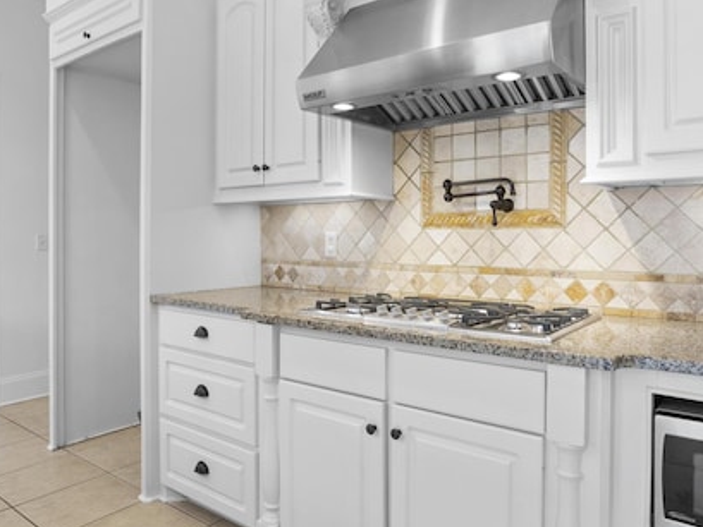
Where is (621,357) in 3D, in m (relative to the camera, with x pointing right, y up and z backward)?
(0.62, -0.22, -1.28)

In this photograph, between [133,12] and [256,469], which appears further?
[133,12]

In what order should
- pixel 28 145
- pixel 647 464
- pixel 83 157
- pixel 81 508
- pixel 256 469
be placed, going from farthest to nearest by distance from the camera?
pixel 28 145 → pixel 83 157 → pixel 81 508 → pixel 256 469 → pixel 647 464

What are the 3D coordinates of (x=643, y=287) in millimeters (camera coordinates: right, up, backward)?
(969, -79, -1822)

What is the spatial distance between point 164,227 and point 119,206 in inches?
40.2

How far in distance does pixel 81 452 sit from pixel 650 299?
2.94 metres

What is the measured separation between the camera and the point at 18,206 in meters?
4.23

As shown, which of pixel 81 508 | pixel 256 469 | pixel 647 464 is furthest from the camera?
pixel 81 508

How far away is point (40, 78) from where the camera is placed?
14.2ft

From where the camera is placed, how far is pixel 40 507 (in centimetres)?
262

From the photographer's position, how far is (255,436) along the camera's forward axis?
2.20 meters

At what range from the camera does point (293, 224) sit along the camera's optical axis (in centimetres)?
291

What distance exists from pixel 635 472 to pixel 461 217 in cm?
119

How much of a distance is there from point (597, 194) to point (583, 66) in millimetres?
458

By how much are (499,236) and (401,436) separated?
35.5 inches

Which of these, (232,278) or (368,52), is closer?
(368,52)

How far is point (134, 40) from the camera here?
9.08ft

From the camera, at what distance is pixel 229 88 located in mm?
2705

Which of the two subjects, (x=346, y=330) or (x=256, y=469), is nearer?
(x=346, y=330)

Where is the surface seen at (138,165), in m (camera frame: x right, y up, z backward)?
(-1.30, 0.61, -3.58)

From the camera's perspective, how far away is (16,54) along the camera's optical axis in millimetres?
4182

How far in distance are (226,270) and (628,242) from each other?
189 cm

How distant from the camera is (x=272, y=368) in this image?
198 cm
